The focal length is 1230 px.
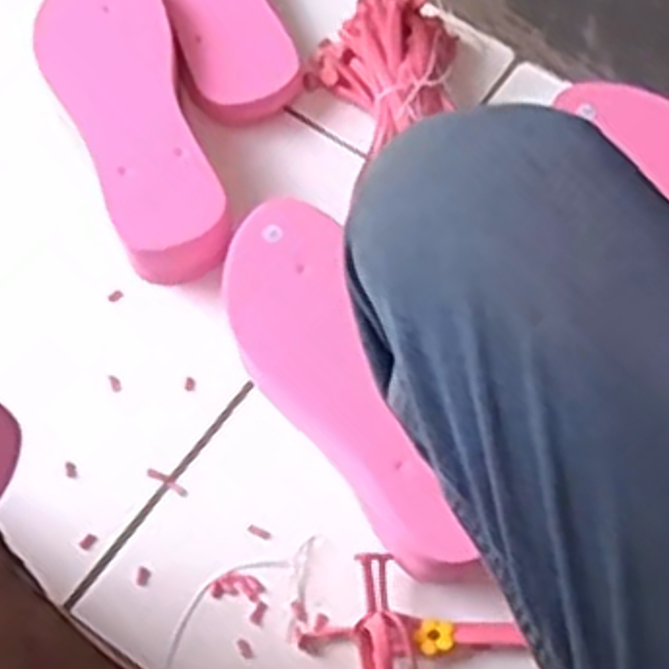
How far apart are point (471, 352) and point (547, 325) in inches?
1.05

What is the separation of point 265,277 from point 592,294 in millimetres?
359

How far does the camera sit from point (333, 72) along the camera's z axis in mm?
864

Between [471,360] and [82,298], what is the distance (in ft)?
1.470

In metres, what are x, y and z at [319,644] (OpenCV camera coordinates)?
(-0.009, 0.177, 0.702)

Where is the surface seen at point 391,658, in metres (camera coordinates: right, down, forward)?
(0.032, 0.179, 0.682)

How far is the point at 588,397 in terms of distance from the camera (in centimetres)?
40.5

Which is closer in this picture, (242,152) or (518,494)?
(518,494)

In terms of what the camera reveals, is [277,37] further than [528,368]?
Yes

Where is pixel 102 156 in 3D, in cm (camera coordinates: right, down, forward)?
(-15.1, -11.6, 79.0)

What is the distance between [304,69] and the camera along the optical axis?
0.862 m

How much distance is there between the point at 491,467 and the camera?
421 mm

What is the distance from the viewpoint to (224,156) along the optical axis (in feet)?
2.805

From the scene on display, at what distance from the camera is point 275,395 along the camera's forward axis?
74.9cm

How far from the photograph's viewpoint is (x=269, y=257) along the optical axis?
74.2 centimetres

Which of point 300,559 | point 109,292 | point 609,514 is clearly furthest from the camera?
point 109,292

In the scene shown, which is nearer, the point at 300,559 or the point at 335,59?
the point at 300,559

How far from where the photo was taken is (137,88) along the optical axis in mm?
805

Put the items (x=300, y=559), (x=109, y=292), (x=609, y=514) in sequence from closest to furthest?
(x=609, y=514)
(x=300, y=559)
(x=109, y=292)

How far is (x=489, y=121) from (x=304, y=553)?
1.200 feet

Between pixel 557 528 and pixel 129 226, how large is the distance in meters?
0.433

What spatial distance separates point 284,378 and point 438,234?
33.5 centimetres

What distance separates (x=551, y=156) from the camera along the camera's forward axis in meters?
0.425
